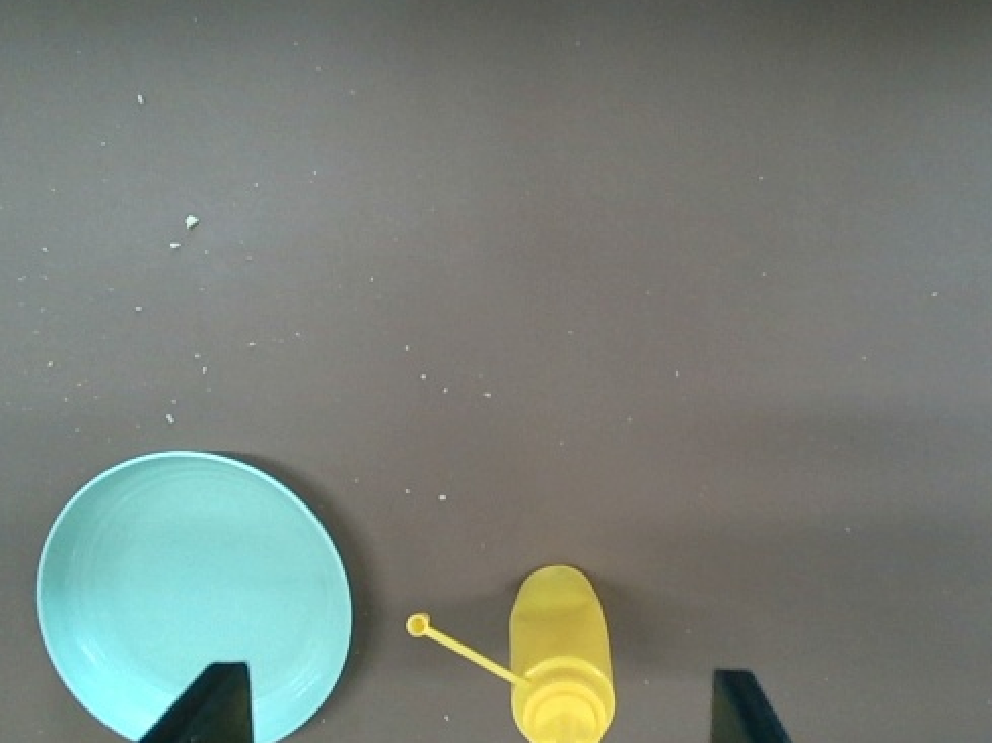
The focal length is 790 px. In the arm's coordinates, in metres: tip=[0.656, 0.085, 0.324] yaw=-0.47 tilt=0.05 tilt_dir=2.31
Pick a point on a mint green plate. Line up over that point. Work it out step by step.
Mint green plate: pixel (181, 565)
Spot straight below the gripper: (542, 441)
Error right in the picture ~ -0.233 m
Error up in the picture ~ -0.079 m
Picture right, in the arm's axes = (cos(yaw), sin(yaw)) = (cos(-0.47), sin(-0.47)) = (0.892, -0.453)
Picture up, in the arm's axes = (-sin(yaw), cos(yaw)) = (0.453, 0.892)
Move = error right * picture right + error up * picture up = -0.233 * (0.892, -0.453) + (-0.079) * (0.453, 0.892) = (-0.244, 0.035) m
Target = tip + move = (0.656, 0.085) + (-0.244, 0.035) = (0.412, 0.120) m
Distance to move = sqrt((-0.244)**2 + 0.035**2) = 0.246 m
Lined up to begin with (within 0.02 m)? 0.246 >= 0.02, so no
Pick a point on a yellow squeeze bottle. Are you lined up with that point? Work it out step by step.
Yellow squeeze bottle: pixel (560, 677)
Spot straight below the gripper: (542, 441)
Error right in the picture ~ 0.012 m
Error up in the picture ~ -0.084 m
Picture right, in the arm's axes = (cos(yaw), sin(yaw)) = (cos(-0.47), sin(-0.47)) = (0.892, -0.453)
Picture up, in the arm's axes = (-sin(yaw), cos(yaw)) = (0.453, 0.892)
Move = error right * picture right + error up * picture up = 0.012 * (0.892, -0.453) + (-0.084) * (0.453, 0.892) = (-0.027, -0.080) m
Target = tip + move = (0.656, 0.085) + (-0.027, -0.080) = (0.629, 0.005) m
Distance to move = sqrt((-0.027)**2 + (-0.080)**2) = 0.084 m
Lined up (within 0.02 m)? 0.084 >= 0.02, so no
